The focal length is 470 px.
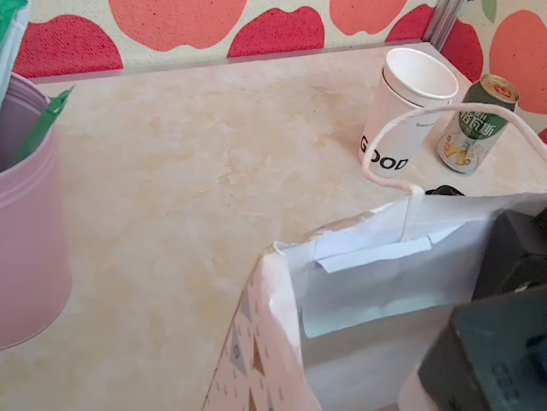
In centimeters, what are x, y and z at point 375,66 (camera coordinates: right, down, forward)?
(17.1, -21.3, 76.8)

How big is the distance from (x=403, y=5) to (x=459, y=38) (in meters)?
0.146

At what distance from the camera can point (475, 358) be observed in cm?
9.2

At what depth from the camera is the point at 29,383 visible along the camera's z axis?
1.140ft

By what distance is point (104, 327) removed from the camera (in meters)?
0.387

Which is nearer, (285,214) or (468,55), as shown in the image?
(285,214)

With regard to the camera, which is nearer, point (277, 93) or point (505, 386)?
point (505, 386)

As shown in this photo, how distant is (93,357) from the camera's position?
14.54 inches

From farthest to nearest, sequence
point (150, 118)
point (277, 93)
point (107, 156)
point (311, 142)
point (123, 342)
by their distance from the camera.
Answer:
point (277, 93), point (311, 142), point (150, 118), point (107, 156), point (123, 342)

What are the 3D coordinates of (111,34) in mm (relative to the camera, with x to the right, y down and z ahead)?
(-192, -192, 598)

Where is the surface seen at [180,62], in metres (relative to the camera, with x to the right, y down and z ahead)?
(-0.125, -0.184, 0.675)

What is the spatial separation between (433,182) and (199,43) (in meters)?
0.366

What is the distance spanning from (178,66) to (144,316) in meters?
0.385

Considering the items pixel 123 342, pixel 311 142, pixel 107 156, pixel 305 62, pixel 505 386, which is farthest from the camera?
pixel 305 62

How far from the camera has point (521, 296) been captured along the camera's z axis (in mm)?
102

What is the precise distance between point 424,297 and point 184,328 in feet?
0.847

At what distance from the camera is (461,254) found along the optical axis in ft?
0.592

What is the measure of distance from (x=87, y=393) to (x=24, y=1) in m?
0.245

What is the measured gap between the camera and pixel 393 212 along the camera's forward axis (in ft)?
0.519

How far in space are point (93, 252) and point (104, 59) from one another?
284 millimetres

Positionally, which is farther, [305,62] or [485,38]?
[485,38]

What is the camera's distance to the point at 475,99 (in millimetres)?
574

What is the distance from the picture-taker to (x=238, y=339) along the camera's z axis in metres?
0.152
